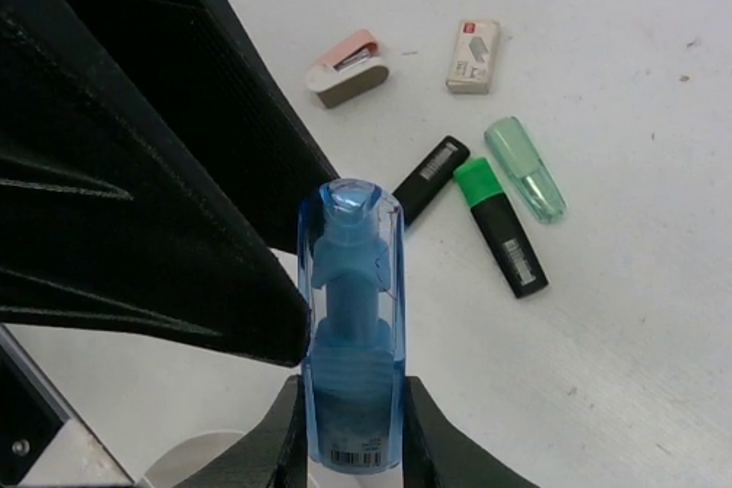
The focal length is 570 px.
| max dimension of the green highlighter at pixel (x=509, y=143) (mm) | 84 |
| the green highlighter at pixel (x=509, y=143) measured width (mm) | 25 |
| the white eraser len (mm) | 58 |
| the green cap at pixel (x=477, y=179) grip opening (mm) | 25 |
